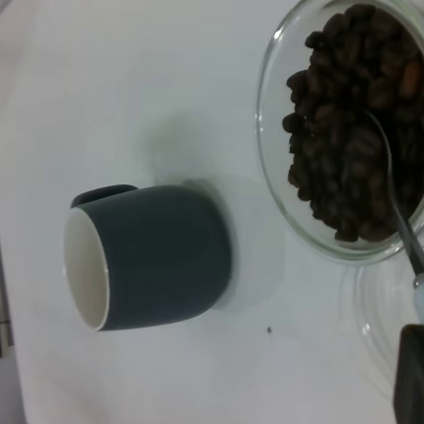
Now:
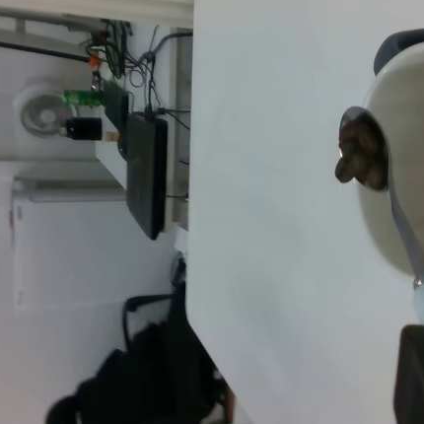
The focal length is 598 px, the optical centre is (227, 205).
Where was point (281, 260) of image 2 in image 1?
[81, 348]
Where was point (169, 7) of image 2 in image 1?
out of view
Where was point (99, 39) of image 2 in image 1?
out of view
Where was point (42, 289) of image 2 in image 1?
out of view
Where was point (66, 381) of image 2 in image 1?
out of view
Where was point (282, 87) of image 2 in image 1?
[57, 217]
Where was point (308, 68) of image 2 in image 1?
[69, 203]
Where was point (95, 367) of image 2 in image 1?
out of view
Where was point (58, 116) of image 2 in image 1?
out of view
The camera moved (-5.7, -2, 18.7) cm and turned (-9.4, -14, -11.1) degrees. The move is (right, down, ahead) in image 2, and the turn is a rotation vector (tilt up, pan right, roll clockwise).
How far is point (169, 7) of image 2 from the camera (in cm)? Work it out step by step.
In image 1: out of view, so can't triangulate
Estimated depth ≈ 74.8 cm
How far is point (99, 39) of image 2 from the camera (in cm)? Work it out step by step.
In image 1: out of view, so can't triangulate
Estimated depth ≈ 175.5 cm
